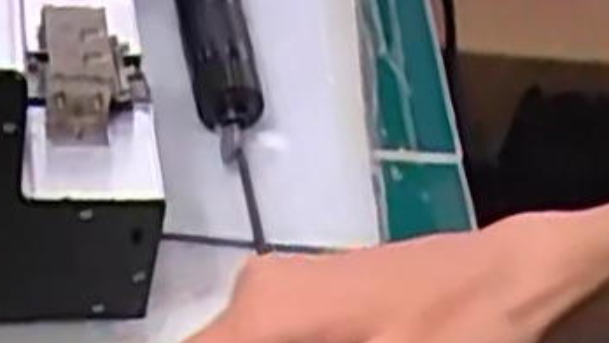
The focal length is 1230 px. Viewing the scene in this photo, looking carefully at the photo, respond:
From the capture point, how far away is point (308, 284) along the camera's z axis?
336 mm

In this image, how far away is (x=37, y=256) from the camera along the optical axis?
0.474 metres

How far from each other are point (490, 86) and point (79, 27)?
717 mm

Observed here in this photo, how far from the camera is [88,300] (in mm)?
501

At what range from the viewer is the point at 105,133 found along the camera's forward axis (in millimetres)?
483

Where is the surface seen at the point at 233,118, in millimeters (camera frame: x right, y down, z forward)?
(-34, -25, 581)

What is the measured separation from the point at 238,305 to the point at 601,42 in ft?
3.772

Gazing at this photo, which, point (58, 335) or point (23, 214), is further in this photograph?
point (58, 335)

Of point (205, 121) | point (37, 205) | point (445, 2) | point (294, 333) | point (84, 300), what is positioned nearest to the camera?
point (294, 333)

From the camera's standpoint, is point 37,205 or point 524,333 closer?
point 524,333

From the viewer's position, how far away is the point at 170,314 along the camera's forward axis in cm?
51.4

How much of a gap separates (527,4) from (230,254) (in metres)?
0.914

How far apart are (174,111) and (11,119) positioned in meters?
0.195

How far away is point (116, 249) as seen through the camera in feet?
1.579

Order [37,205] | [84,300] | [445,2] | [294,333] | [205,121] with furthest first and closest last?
[445,2]
[205,121]
[84,300]
[37,205]
[294,333]

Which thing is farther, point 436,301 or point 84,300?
point 84,300

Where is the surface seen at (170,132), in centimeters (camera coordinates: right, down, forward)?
(-6.6, -1.9, 60.0)

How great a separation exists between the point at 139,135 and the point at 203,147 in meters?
0.121

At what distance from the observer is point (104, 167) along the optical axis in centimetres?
46.7

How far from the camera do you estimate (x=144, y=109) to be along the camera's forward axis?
0.496 metres

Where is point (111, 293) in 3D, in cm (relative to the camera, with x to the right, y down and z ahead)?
(-7.9, 5.0, 50.1)

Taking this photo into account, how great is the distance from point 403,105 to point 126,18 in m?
0.186

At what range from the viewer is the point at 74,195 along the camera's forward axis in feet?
1.495
